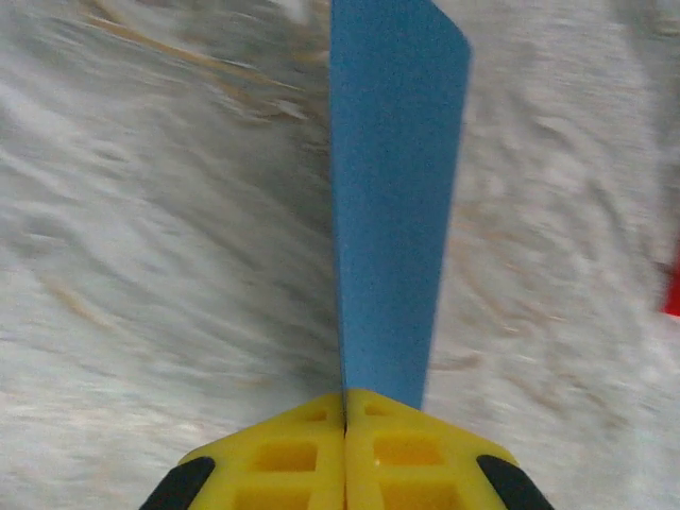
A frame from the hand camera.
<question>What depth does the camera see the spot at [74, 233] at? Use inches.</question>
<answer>4.6</answer>
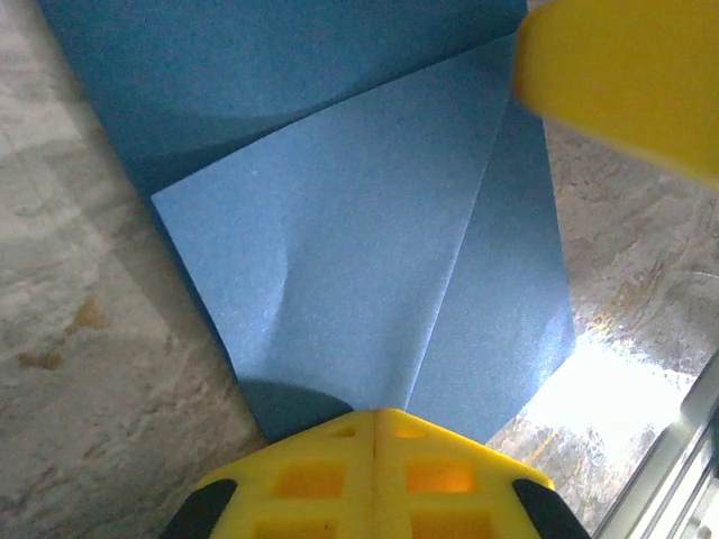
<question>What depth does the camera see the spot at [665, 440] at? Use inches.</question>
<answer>8.0</answer>
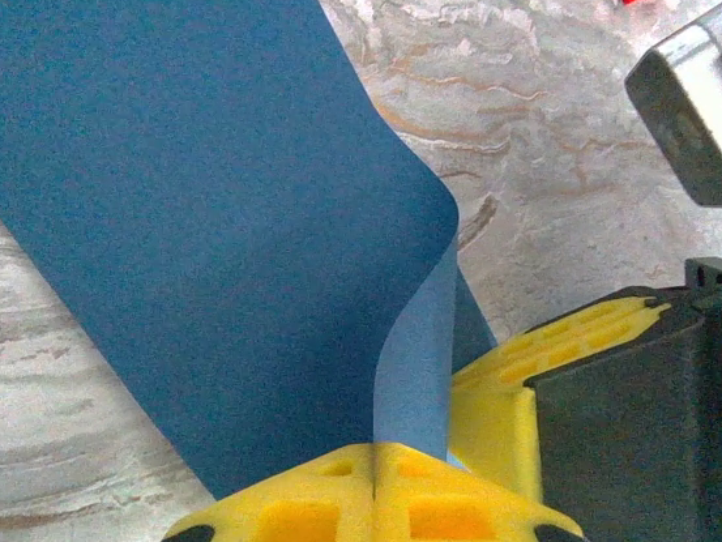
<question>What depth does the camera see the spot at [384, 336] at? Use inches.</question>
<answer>5.6</answer>
